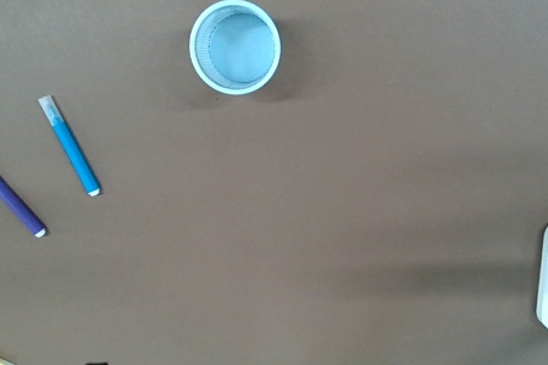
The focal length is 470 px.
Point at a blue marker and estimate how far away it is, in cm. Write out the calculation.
Pixel: (65, 136)
Edge pixels: (44, 96), (96, 194)
Size in pixels = sqrt((96 - 44)**2 + (194 - 96)**2) = 111 px
Physical size ~ 13.4 cm
Depth = focal length * physical size / size in pixels = 470 * 13.4 / 111 = 56.7 cm
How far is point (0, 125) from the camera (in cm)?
58.6
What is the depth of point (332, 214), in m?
0.62
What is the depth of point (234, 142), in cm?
59.2
